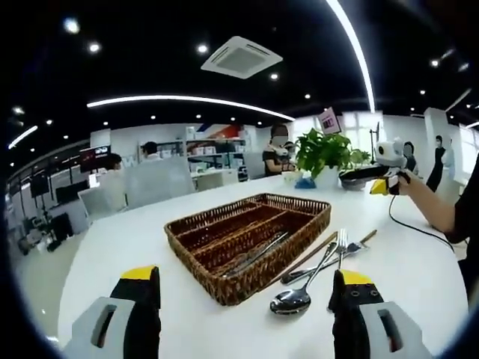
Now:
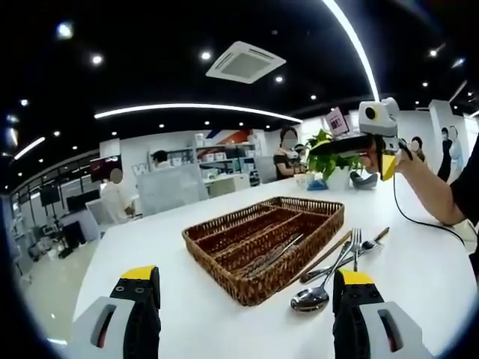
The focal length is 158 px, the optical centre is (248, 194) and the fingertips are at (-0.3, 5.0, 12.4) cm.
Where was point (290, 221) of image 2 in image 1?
[274, 219]
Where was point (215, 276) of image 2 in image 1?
[194, 273]
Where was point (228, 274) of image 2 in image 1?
[206, 272]
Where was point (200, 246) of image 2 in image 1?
[180, 241]
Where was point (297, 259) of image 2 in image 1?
[279, 259]
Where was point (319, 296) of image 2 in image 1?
[299, 299]
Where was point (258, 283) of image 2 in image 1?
[236, 283]
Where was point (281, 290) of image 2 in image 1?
[261, 290]
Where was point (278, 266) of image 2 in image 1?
[258, 266]
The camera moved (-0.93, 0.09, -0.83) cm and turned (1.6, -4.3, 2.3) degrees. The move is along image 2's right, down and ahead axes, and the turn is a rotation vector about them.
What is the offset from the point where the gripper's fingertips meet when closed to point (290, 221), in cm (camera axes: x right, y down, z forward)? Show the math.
In image 1: (274, 219)
Lens distortion: small
Without the rotation = (274, 219) rotated by (-1.6, 4.3, -2.3) degrees = (288, 223)
Disparity in x = 288 - 290 = -2 px, too small to triangulate
Depth ≈ 34.1 cm
Right of the camera ≈ 9.5 cm
Down from the camera ≈ 6.1 cm
Offset = (right, down, depth) - fingertips = (9.5, 6.1, 34.1) - (-0.3, 5.0, 12.4) = (9.8, 1.1, 21.7) cm
Between the fingers? no
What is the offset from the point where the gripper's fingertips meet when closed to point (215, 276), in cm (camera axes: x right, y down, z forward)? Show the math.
In image 1: (194, 273)
Lens distortion: too large to triangulate
Depth ≈ 22.3 cm
Right of the camera ≈ -5.2 cm
Down from the camera ≈ 13.0 cm
Offset = (right, down, depth) - fingertips = (-5.2, 13.0, 22.3) - (-0.3, 5.0, 12.4) = (-4.9, 8.0, 9.9) cm
Between the fingers? no
